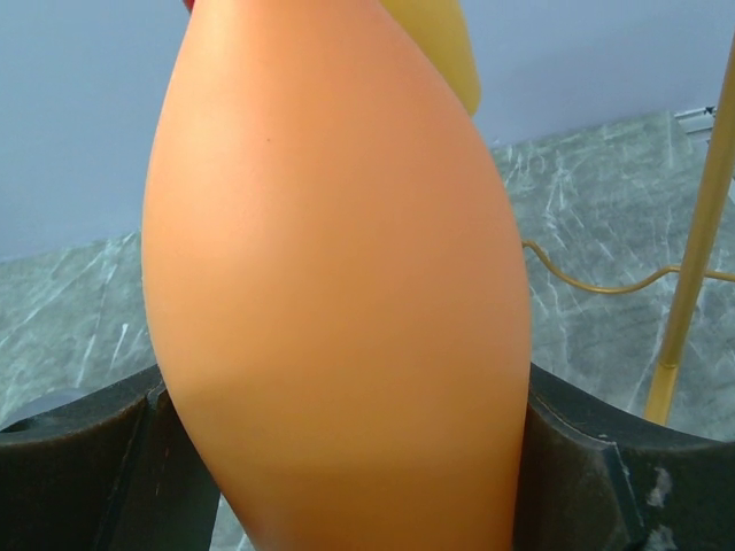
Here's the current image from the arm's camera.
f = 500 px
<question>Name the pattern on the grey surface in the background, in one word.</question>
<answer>marbled</answer>
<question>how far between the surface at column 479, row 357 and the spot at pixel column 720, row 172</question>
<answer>The distance is about 175 mm.</answer>
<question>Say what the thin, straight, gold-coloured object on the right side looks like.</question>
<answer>a metal rod</answer>
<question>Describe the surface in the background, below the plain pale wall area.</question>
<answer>grey marble-look surface</answer>
